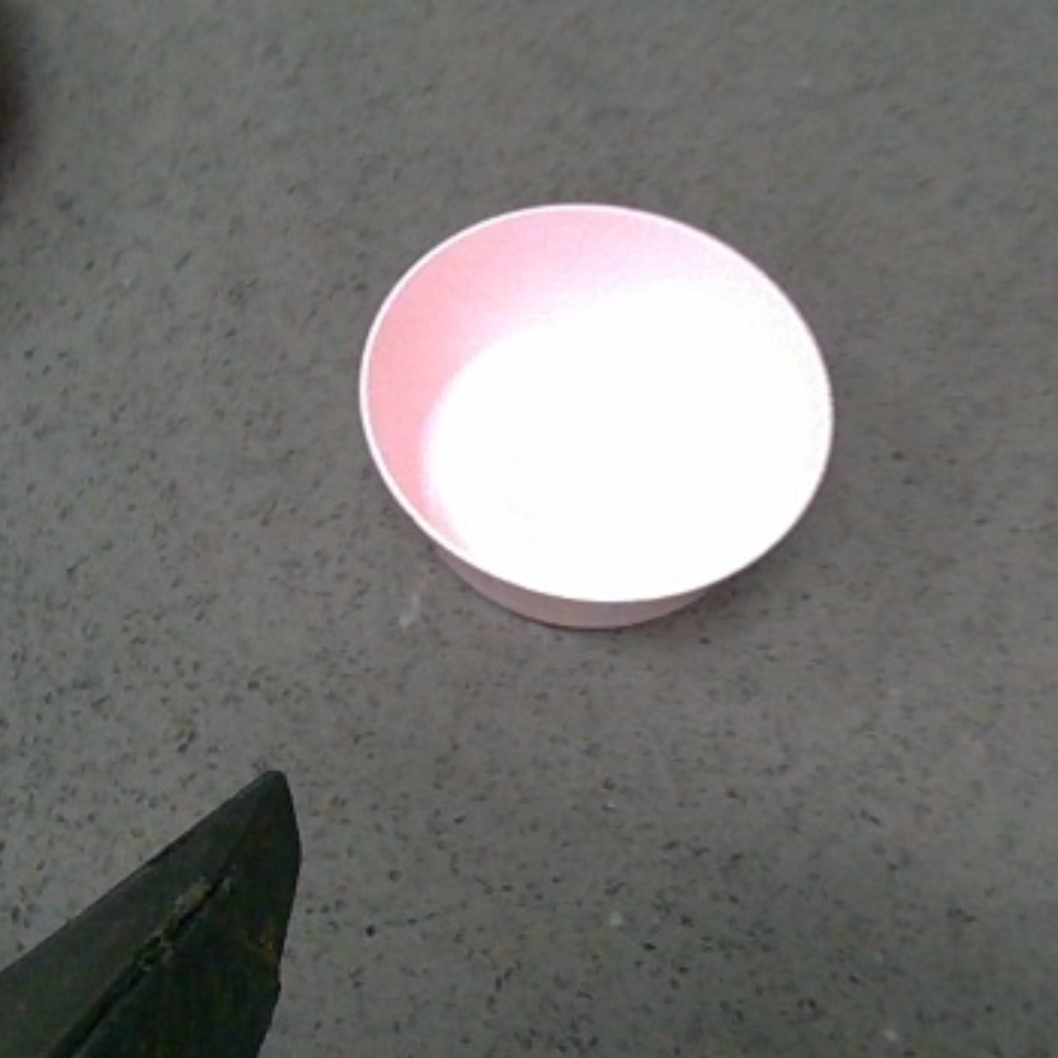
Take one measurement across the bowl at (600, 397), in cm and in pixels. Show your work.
Real size: about 11.6 cm
Edge pixels: (437, 539), (756, 266)
Size in pixels = sqrt((756 - 437)^2 + (539 - 266)^2) = 420 px
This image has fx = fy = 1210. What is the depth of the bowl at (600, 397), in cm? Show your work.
Distance from the camera = focal length * real size / size in pixels = 1210 * 11.6 / 420 = 33.4 cm
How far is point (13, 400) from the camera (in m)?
0.334
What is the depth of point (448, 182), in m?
0.396
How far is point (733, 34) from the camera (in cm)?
45.2
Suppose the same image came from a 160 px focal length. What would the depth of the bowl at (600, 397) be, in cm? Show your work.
Distance from the camera = focal length * real size / size in pixels = 160 * 11.6 / 420 = 4.4 cm
